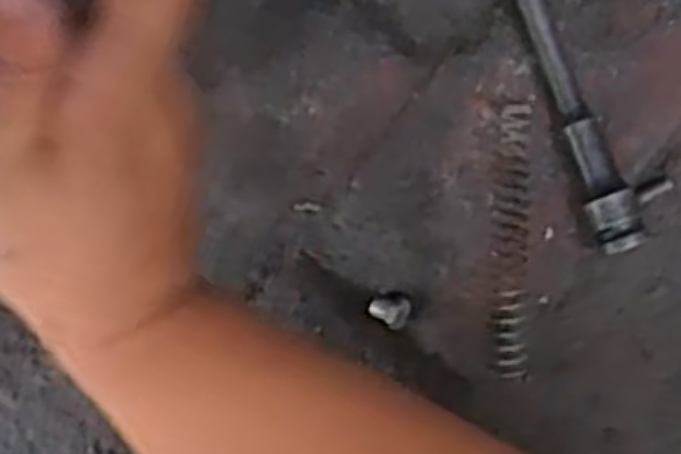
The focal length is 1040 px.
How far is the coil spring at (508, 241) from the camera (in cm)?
44.1
